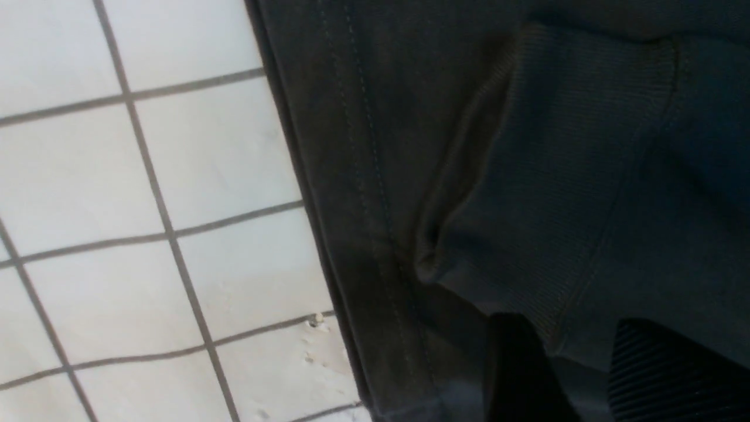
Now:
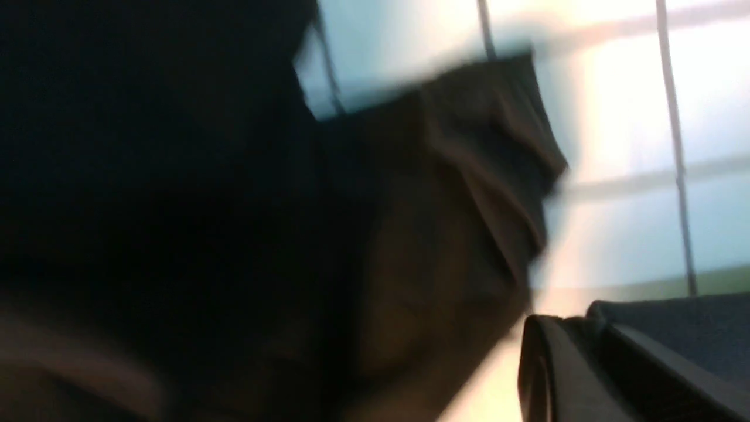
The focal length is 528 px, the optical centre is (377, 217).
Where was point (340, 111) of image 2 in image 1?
out of view
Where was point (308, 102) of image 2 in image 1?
out of view
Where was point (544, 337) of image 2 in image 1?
on the gripper
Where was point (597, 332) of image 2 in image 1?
on the gripper
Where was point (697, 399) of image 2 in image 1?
on the gripper
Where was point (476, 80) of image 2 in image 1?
out of view
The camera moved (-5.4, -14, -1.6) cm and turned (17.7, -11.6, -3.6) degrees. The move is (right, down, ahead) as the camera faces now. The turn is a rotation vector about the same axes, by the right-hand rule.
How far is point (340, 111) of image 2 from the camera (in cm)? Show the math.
In image 1: out of view, so can't triangulate
Depth by eye ≈ 16.5 cm
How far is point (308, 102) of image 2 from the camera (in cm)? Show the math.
In image 1: out of view, so can't triangulate
Depth by eye ≈ 16.5 cm
